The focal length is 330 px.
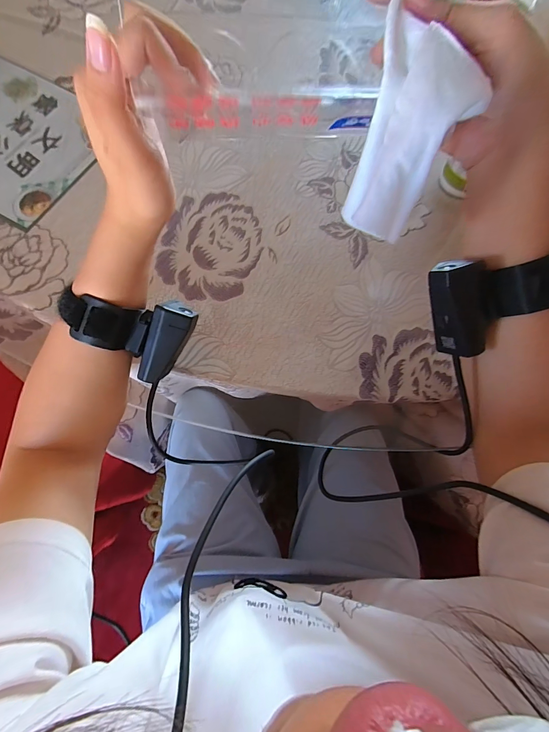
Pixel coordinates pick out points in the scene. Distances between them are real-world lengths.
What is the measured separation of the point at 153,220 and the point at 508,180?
0.237m

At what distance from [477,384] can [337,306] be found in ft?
0.504

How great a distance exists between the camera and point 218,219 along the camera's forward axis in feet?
1.268

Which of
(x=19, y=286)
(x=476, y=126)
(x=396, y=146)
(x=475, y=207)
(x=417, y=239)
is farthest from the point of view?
(x=417, y=239)

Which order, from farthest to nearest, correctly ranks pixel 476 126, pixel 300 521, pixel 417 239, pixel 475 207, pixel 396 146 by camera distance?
pixel 300 521 → pixel 417 239 → pixel 475 207 → pixel 476 126 → pixel 396 146

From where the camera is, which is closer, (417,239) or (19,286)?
(19,286)

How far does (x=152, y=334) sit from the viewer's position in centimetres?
27.1

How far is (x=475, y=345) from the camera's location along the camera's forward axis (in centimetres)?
25.2

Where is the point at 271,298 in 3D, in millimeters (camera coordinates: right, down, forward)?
(-3, -73, 359)

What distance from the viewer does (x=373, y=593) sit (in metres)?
0.304

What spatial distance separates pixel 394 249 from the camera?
15.27 inches

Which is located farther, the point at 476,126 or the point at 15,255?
the point at 15,255

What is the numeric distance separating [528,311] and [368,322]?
145 millimetres

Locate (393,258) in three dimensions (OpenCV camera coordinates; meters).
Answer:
(0.137, -0.124, 0.384)

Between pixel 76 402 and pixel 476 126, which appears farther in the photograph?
pixel 76 402

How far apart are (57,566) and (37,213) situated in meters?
0.369

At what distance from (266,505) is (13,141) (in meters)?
0.987

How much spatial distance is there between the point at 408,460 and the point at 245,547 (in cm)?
43.0

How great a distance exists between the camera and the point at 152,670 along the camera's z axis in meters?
0.185

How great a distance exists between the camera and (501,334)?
25.0 cm

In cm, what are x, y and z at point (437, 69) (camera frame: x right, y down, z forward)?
(8.2, -14.9, 16.7)

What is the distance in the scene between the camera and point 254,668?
0.212 m

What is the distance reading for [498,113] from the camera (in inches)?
7.94
